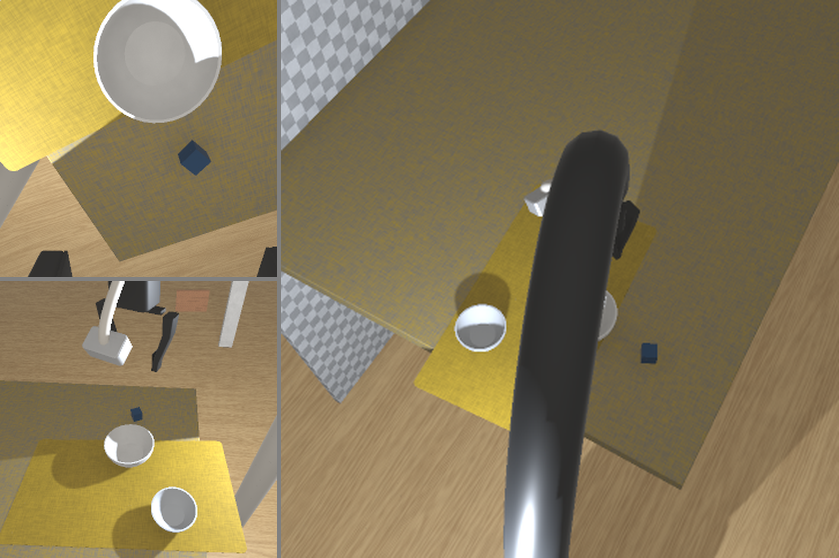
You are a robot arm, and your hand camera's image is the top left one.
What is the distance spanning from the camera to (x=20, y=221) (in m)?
1.534

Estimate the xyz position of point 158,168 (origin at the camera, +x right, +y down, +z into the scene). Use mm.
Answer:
(25, 38, 352)

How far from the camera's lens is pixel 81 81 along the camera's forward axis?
0.305 m

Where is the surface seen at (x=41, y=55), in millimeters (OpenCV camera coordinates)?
(-97, -82, 294)

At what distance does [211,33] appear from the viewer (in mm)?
254

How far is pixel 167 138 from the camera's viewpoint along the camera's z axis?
0.335 meters

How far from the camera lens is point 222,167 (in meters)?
0.353

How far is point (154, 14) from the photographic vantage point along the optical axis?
27.0cm

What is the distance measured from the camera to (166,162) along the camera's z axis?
1.145 ft

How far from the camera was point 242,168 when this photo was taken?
1.163 feet

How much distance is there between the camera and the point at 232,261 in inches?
67.20

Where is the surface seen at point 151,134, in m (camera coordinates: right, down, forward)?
(0.015, -0.004, 0.333)
